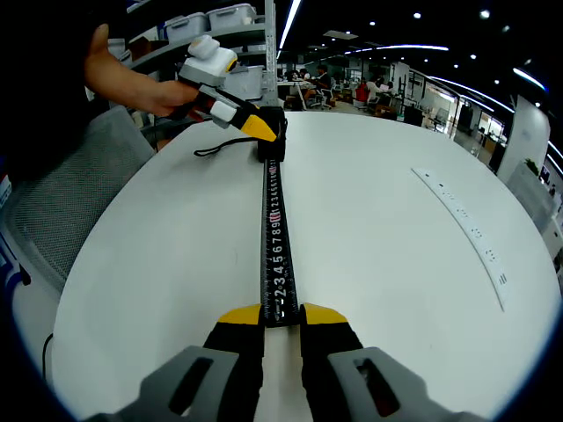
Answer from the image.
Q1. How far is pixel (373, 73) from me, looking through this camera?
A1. Somewhere near 4076 millimetres.

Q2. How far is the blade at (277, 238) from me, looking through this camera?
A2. Somewhere near 162 millimetres.

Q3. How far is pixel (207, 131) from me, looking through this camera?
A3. Somewhere near 469 millimetres.

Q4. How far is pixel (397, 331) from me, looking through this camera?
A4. Somewhere near 104 millimetres.

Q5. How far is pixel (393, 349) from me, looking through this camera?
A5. Somewhere near 94 millimetres.

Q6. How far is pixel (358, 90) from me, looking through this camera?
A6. Somewhere near 3951 millimetres.

